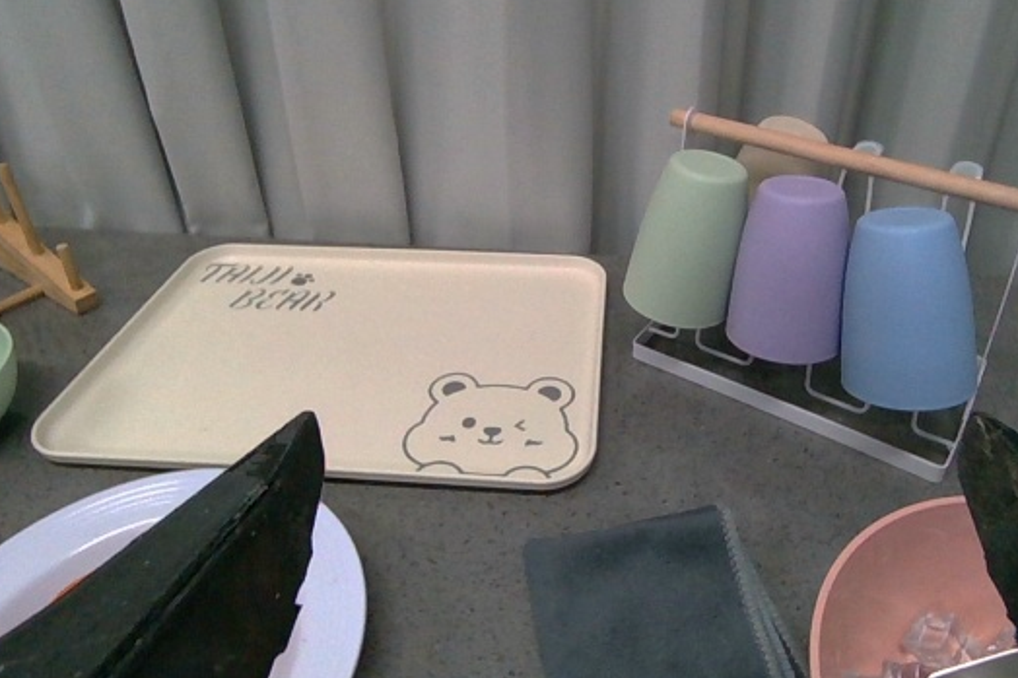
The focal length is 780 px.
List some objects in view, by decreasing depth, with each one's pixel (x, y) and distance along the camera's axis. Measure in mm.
cream tray: [453, 368], 590 mm
green cup: [678, 274], 526 mm
purple cup: [787, 278], 483 mm
blue cup: [908, 339], 448 mm

